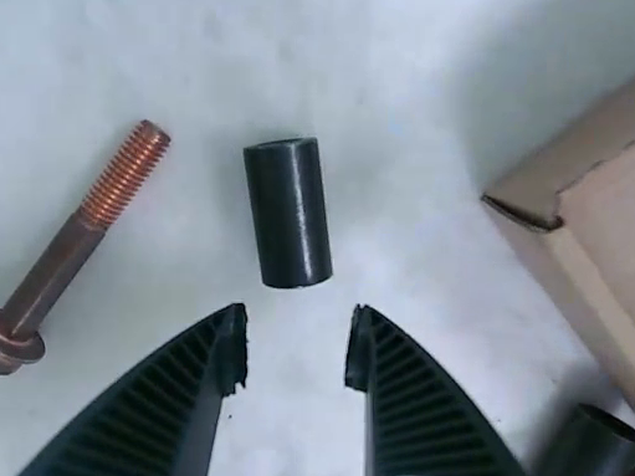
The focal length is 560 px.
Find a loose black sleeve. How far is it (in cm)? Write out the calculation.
Position in the image: (288, 210)
Edges: (279, 141), (297, 287)
Apparent size = √((297 - 279)² + (287 - 141)²) = 147 px
True size ≈ 3.8 cm
Depth = focal length × true size / apparent size = 560 × 3.8 / 147 = 14.5 cm
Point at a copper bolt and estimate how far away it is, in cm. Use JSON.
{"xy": [66, 264], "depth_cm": 15.2}
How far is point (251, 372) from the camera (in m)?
0.165
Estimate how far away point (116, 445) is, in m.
0.092
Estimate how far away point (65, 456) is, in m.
0.089
